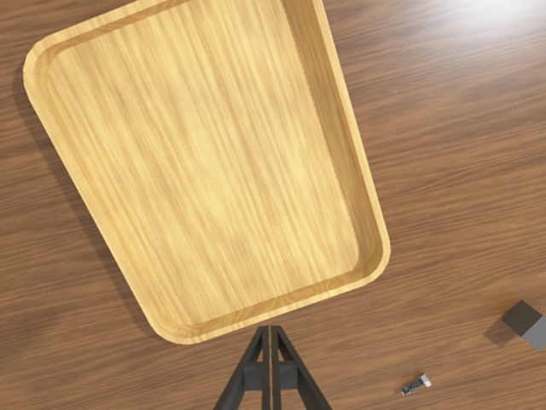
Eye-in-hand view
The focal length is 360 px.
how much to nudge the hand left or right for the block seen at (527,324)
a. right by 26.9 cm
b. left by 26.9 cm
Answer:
a.
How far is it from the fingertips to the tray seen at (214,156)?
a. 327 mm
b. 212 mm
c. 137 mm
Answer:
b.
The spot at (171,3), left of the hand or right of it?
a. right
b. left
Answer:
b.
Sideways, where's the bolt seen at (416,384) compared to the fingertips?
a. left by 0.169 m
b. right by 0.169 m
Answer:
b.
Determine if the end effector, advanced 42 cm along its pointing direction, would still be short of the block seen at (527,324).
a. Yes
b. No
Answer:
b.
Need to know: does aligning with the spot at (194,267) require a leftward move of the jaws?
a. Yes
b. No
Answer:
a.
